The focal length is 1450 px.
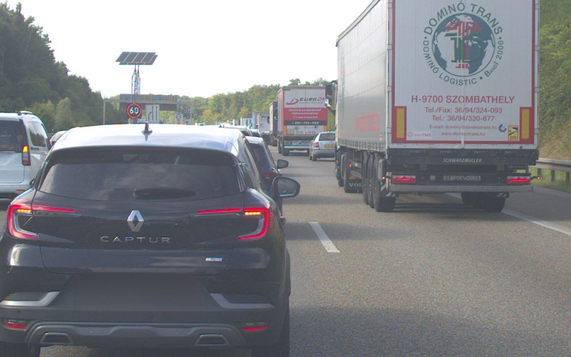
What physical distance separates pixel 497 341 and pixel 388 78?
632 inches

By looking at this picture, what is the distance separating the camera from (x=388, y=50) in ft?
86.7

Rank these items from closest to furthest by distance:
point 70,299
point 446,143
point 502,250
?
point 70,299 → point 502,250 → point 446,143

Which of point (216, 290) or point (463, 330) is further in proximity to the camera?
point (463, 330)

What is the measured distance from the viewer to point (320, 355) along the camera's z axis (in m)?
9.99

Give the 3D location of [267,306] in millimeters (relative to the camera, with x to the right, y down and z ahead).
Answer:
(-99, 710, 8140)

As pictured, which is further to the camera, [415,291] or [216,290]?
[415,291]

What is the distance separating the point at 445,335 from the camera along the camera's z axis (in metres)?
11.0

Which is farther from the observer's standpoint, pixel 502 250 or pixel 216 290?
pixel 502 250

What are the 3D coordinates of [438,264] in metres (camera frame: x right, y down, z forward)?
(1.77, 0.98, 16.81)

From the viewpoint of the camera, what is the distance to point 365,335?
10968 millimetres

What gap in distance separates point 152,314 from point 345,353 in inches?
98.4

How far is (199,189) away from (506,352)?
295 centimetres

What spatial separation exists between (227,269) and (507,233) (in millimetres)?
14229

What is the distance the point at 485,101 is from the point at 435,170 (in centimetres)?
140

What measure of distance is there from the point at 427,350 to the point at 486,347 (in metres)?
0.45

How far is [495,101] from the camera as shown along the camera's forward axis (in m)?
23.9

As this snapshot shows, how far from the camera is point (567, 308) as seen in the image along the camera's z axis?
12.7 metres

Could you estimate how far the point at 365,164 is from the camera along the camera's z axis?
34429 mm

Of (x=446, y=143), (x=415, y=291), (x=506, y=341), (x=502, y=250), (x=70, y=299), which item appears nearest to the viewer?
(x=70, y=299)

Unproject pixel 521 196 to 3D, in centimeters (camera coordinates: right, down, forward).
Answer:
(428, 32, 2641)

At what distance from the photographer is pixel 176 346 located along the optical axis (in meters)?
7.96

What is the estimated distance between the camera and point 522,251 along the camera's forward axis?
18558 mm
